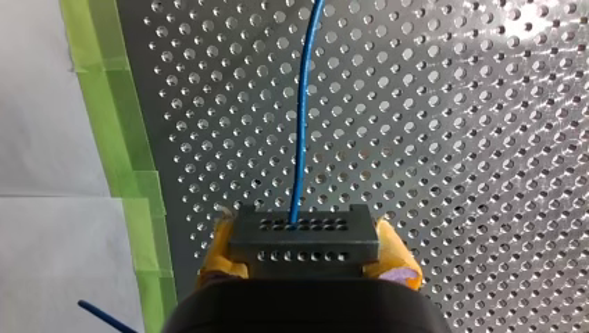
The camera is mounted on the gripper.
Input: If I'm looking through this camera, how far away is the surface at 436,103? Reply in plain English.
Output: It's 34.9 centimeters away.
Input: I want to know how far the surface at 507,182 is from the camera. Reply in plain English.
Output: 36.5 centimeters from the camera.
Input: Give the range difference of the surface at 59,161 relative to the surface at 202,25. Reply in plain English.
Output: 5.4 centimeters more distance.
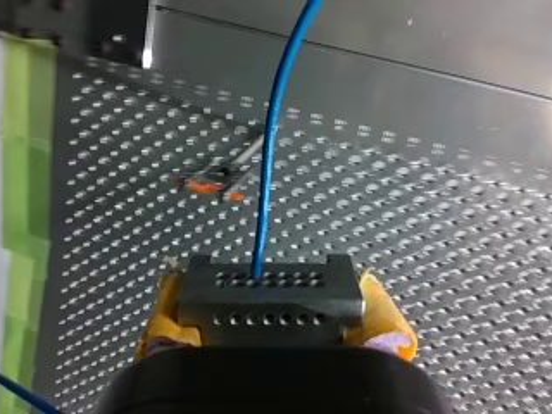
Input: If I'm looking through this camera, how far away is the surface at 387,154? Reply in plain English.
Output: It's 42.9 centimeters away.
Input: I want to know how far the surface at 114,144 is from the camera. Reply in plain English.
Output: 46.9 centimeters from the camera.
